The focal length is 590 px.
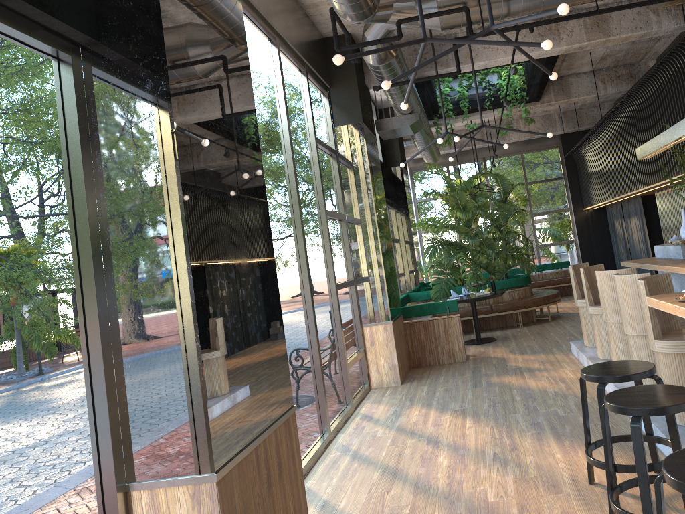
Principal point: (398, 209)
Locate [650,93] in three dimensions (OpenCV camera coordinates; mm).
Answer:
(3615, -1670, 8548)

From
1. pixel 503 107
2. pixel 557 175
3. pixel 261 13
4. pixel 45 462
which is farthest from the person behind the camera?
pixel 557 175

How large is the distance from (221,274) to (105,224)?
0.53m

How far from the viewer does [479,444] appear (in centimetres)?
460

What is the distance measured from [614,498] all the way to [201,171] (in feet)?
8.18

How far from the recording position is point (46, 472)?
2.07 metres

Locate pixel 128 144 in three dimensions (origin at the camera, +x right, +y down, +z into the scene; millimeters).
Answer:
(-1138, -271, 2493)

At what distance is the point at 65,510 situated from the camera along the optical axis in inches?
83.9

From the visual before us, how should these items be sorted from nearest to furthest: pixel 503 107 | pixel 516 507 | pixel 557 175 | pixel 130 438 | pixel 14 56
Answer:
pixel 14 56, pixel 130 438, pixel 516 507, pixel 503 107, pixel 557 175

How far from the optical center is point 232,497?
8.07 ft

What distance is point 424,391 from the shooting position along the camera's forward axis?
6.70 meters

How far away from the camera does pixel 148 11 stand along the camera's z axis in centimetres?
252

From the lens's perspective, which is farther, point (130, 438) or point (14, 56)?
point (130, 438)

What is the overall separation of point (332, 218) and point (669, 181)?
487 centimetres

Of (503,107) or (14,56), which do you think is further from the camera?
(503,107)

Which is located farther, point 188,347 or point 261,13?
point 261,13

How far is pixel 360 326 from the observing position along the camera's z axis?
726cm

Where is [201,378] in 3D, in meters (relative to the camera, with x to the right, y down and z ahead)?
(-0.79, 0.68, 2.39)

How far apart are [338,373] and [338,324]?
503mm

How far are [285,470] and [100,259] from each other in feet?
4.80

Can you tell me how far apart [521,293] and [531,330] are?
3.88ft

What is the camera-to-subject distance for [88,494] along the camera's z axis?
2.26 metres

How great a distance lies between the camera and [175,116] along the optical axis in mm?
2496
